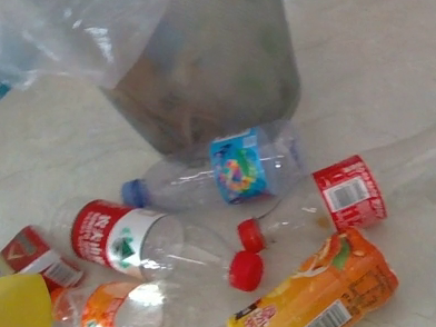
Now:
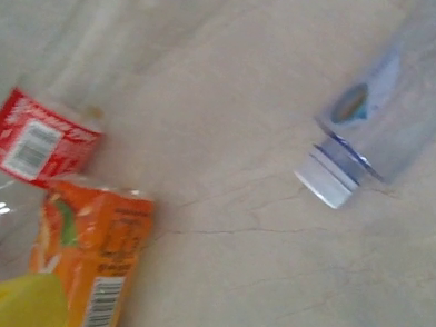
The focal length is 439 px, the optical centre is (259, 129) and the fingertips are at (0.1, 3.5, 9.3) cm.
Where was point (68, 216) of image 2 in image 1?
[344, 250]
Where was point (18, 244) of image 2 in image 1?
[288, 250]
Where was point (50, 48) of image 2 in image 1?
[391, 146]
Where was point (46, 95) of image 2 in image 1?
[374, 168]
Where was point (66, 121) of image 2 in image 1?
[377, 190]
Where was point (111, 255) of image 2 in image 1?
[355, 293]
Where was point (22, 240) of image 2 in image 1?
[292, 250]
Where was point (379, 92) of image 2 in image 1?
out of view
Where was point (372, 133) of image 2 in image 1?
out of view
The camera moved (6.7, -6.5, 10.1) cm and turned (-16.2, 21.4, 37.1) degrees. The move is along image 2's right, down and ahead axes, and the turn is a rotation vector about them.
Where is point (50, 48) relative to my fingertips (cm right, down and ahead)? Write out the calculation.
In image 1: (391, 146)
Lens distortion: small
Without the rotation = (391, 146) rotated by (16.2, -21.4, -37.1) degrees = (179, -4)
Parallax in x = 179 - 50 = 129 px
Pixels from centre = 179 - 259 = -80 px
Depth = (focal length × move right - pixels from centre × move ahead) / parallax = (439 × 6.7 - (-80) × 10.1) / 129 = (2941.3 - (-808)) / 129 = 3749.3 / 129 = 29.1 cm
Right of the camera = (x - centre x) × depth / focal length = (50 - 259) × 29.1 / 439 = -13.9 cm
Down from the camera = (y - centre y) × depth / focal length = (48 - 129) × 29.1 / 439 = -5.4 cm
From the fingertips = (right, down, depth) - fingertips = (-13.9, -5.4, 29.1) - (0.1, 3.5, 9.3) = (-14.0, -8.9, 19.8) cm
Between the fingers? no
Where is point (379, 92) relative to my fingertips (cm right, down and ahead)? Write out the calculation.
In image 1: out of view, so can't triangulate
Depth ≈ 23.6 cm
Right of the camera = (x - centre x) × depth / focal length = (379 - 259) × 23.6 / 439 = 6.5 cm
Down from the camera = (y - centre y) × depth / focal length = (92 - 129) × 23.6 / 439 = -2.0 cm
From the fingertips = (right, down, depth) - fingertips = (6.5, -2.0, 23.6) - (0.1, 3.5, 9.3) = (6.4, -5.5, 14.3) cm
Between the fingers? no
